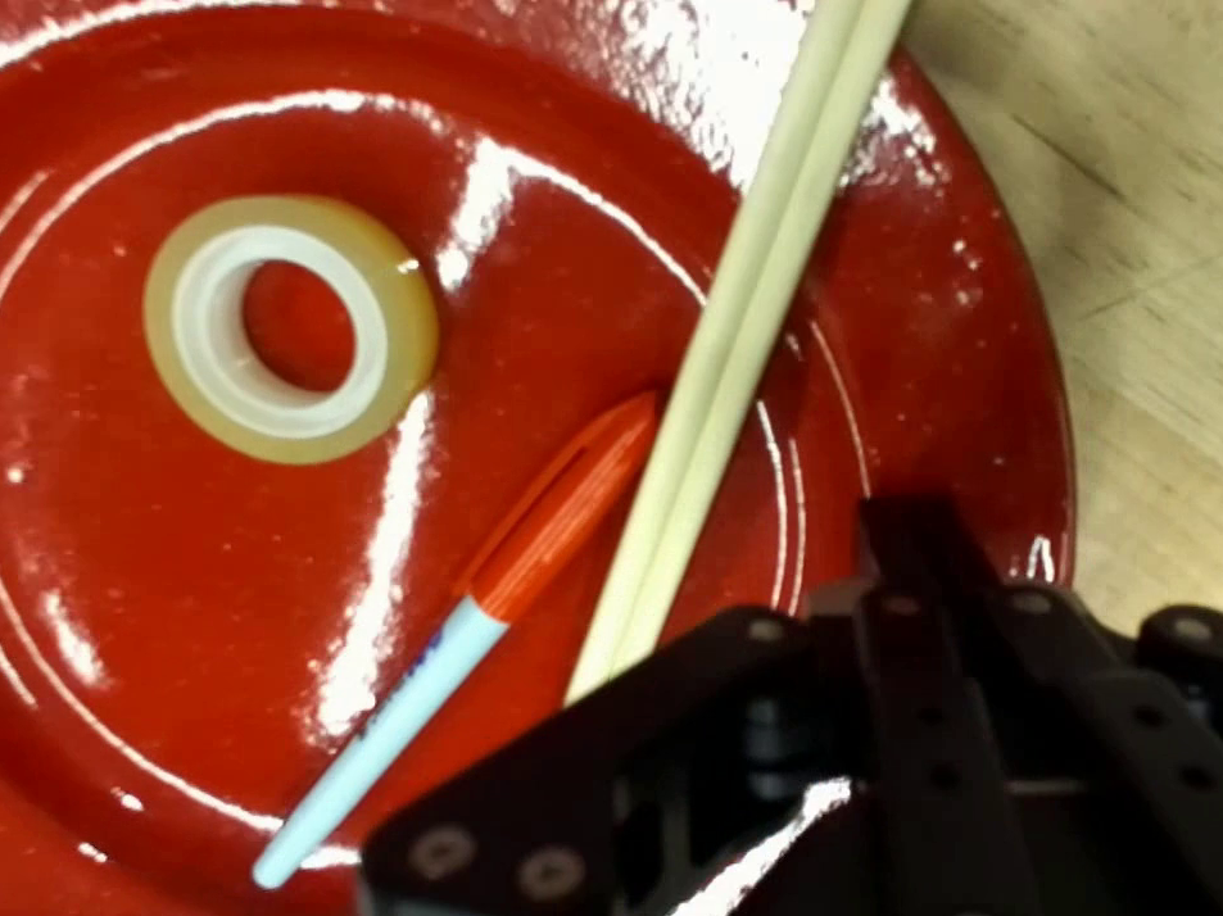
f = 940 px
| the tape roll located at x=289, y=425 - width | 0.051 metres |
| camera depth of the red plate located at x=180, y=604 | 0.195 metres |
